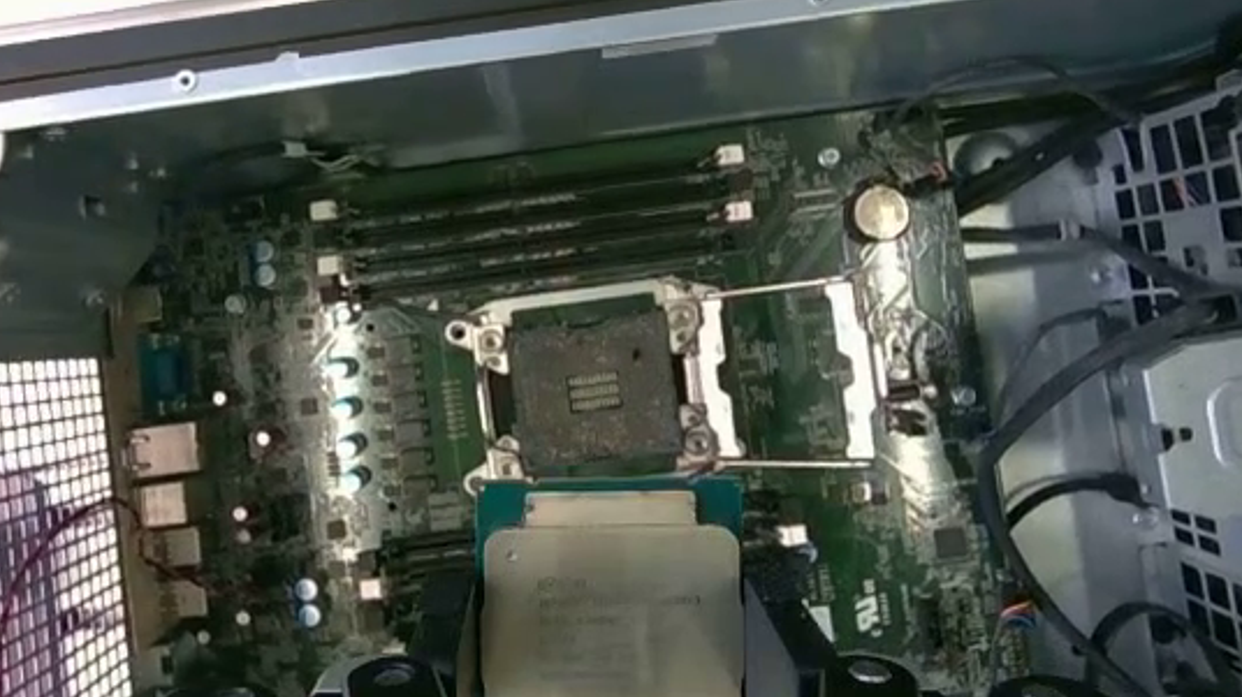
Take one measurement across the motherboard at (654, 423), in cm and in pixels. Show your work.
True size ≈ 30.1 cm
Endpoints: (133, 462), (983, 400)
Size in pixels = √((983 - 133)² + (462 - 400)²) = 852 px
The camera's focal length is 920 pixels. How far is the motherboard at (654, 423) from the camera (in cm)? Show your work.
Distance from the camera = focal length · true size / size in pixels = 920 · 30.1 / 852 = 32.5 cm
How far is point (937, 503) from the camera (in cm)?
33.3
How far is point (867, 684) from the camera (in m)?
0.110
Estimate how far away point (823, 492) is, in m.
0.334
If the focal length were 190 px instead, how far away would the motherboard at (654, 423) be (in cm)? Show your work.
Distance from the camera = focal length · true size / size in pixels = 190 · 30.1 / 852 = 6.7 cm
